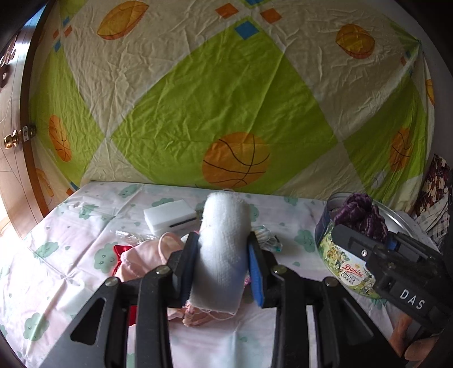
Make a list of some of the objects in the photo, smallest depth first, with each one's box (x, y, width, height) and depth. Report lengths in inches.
- pink fabric: [114, 233, 70, 49]; 6.9 in
- round cookie tin: [315, 192, 103, 107]; 7.1 in
- clear plastic bag: [252, 225, 30, 28]; 9.6 in
- white plastic box: [144, 200, 55, 37]; 11.4 in

